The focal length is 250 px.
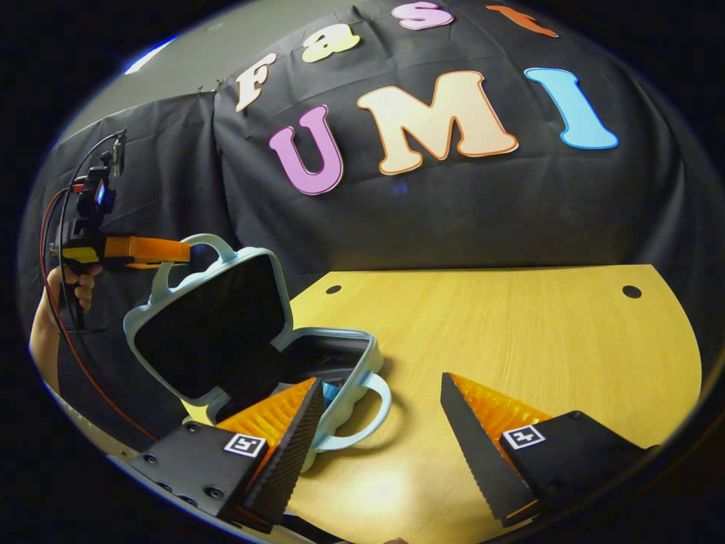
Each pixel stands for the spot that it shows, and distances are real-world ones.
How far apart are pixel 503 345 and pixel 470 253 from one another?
35.6 cm

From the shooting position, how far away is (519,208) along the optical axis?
0.521 meters

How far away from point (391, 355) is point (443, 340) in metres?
0.109

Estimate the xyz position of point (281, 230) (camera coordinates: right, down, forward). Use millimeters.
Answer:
(-321, -184, 910)

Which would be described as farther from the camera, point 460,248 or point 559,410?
point 460,248

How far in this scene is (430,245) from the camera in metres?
0.696

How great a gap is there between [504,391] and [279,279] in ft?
1.473

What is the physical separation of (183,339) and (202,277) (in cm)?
11.7

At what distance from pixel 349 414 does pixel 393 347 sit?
0.187m

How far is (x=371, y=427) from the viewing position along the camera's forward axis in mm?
252

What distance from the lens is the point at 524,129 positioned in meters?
0.415

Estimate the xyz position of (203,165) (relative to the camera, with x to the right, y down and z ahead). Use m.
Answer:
(-0.686, -0.515, 0.779)

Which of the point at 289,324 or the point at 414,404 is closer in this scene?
the point at 414,404

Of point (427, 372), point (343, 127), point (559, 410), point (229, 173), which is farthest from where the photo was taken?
point (229, 173)

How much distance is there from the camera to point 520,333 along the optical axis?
0.380 meters

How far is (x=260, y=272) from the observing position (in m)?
0.405

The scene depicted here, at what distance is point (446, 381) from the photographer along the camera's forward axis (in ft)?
0.435

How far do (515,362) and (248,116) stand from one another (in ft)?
4.069

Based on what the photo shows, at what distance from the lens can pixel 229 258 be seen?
0.353 metres

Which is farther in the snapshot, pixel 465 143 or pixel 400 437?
pixel 465 143

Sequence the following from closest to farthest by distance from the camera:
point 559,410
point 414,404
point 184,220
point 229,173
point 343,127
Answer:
point 559,410
point 414,404
point 343,127
point 184,220
point 229,173

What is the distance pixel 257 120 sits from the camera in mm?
718

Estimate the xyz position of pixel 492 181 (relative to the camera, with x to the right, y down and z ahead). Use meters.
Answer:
(0.330, -0.269, 0.526)
